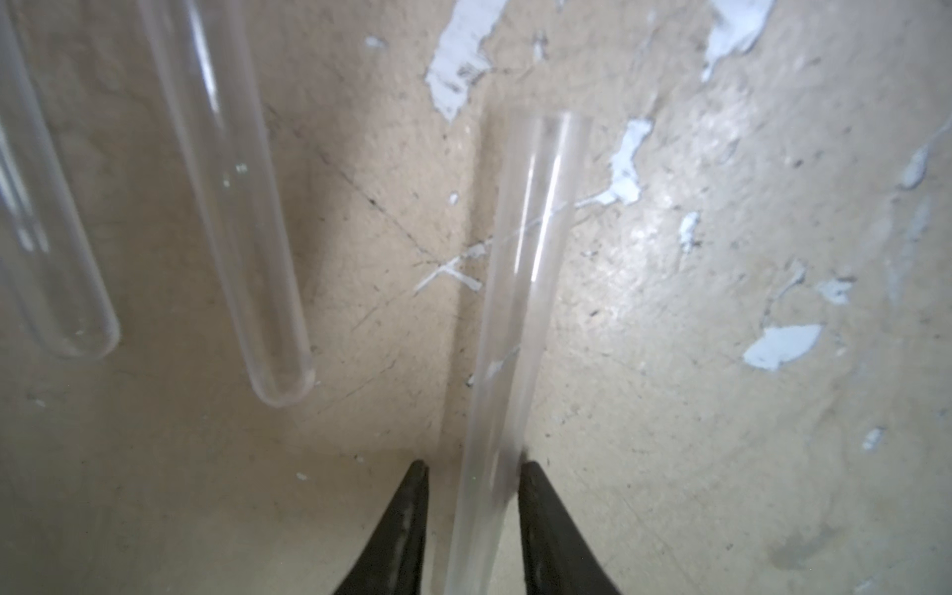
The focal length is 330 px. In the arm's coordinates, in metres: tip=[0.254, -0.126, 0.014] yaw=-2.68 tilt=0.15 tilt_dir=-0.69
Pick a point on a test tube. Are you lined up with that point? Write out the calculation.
Test tube: pixel (193, 29)
Going straight down, the gripper lands at: (475, 472)
Gap right in the picture ≈ -0.054 m
Gap up in the picture ≈ 0.103 m
Picture right, in the arm's axes = (cos(yaw), sin(yaw)) = (cos(-2.68), sin(-2.68)) = (-0.895, -0.445)
Picture up, in the arm's axes = (-sin(yaw), cos(yaw)) = (0.445, -0.895)
Move = gap right × picture right + gap up × picture up = -0.054 × (-0.895, -0.445) + 0.103 × (0.445, -0.895) = (0.094, -0.068) m
New position = tip + move = (0.254, -0.126) + (0.094, -0.068) = (0.348, -0.194) m
Distance to move = √(0.094² + (-0.068)²) = 0.116 m
Lined up (within 0.02 m)? 0.116 ≥ 0.02, so no
